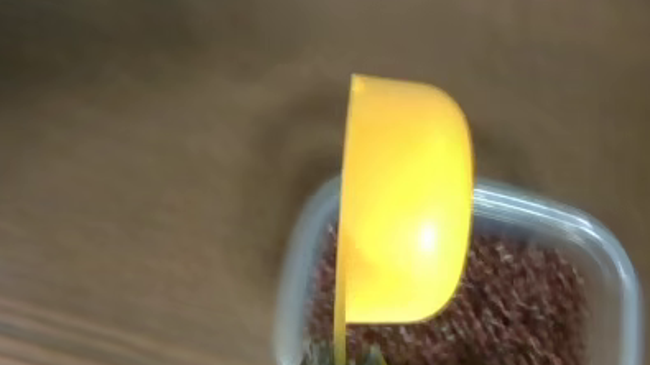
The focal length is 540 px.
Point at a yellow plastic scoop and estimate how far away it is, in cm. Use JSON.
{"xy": [405, 226], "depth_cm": 10.4}
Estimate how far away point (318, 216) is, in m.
0.234
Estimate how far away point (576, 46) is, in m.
0.363
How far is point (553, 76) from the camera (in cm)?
35.5
